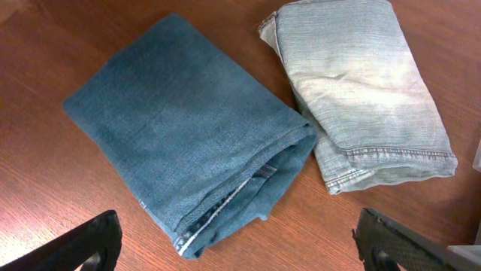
how far ahead of the gripper tips is the light jeans @ <336, 40> along its axis Answer: For the fingertips to be even with the light jeans @ <336, 40>, the arm must advance 0.246 m.
As seen by the hand camera, should the hand move up or down to line up on the light jeans @ <336, 40>? Answer: In the wrist camera image, pointing straight at the light jeans @ <336, 40> requires the gripper to move up.
By how much, and which way, is the light jeans @ <336, 40> off to the side of the gripper? Answer: Centering the tool tip on the light jeans @ <336, 40> calls for a sideways translation of 0.116 m right.
